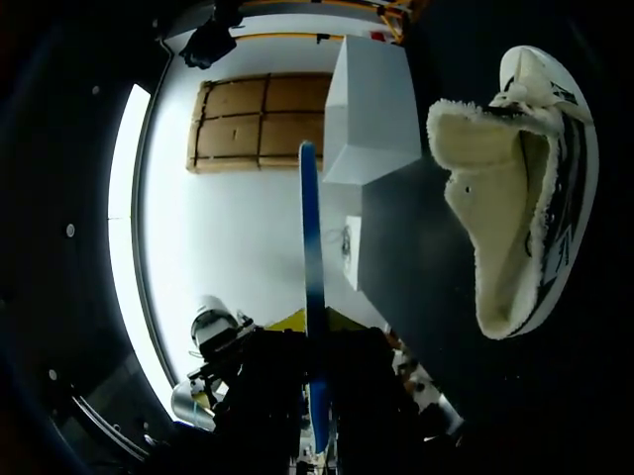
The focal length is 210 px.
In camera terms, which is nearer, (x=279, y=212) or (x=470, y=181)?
(x=470, y=181)

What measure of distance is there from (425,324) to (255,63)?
2.06 metres

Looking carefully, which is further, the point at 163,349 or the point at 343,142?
the point at 163,349

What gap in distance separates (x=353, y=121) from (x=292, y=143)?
1152mm

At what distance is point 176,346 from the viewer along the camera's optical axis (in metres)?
1.55

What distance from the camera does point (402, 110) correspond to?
31.6cm

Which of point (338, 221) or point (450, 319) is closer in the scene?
point (450, 319)

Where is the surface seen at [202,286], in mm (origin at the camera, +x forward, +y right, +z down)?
(1516, -959, 427)

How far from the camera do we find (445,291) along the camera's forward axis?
258 millimetres

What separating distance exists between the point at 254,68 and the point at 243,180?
40.49 inches

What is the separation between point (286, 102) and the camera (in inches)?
51.38

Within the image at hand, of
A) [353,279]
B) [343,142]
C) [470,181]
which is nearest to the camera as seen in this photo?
[470,181]

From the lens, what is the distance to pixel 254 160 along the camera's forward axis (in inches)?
53.55

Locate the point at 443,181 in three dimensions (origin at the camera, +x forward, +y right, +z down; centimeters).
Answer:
(27.1, 19.0, -8.1)

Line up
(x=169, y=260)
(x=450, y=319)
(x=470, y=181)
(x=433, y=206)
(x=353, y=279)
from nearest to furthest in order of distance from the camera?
(x=470, y=181) → (x=450, y=319) → (x=433, y=206) → (x=353, y=279) → (x=169, y=260)

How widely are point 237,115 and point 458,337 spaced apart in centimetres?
170.1

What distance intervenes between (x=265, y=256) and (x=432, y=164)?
1.39 metres

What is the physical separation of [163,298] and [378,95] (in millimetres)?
2117

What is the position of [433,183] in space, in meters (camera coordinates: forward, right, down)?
(0.299, 0.188, -0.084)

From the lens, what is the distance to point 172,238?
144.9 centimetres

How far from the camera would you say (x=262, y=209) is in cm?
148.9

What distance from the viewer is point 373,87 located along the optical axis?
30.7cm

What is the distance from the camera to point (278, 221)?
1.51 m
